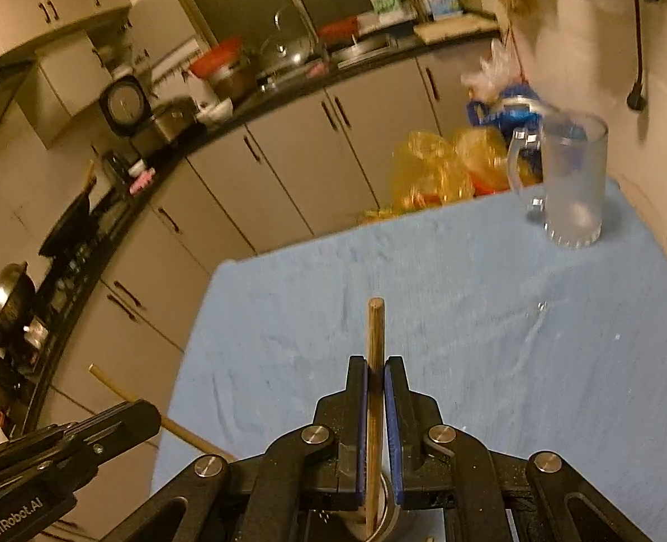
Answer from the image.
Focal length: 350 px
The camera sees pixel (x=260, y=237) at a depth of 178 cm.
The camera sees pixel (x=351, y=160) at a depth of 140 cm.
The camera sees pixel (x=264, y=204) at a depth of 161 cm.
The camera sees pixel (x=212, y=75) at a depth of 143 cm.
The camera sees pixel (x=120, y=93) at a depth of 127 cm.
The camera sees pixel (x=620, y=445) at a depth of 19 cm.
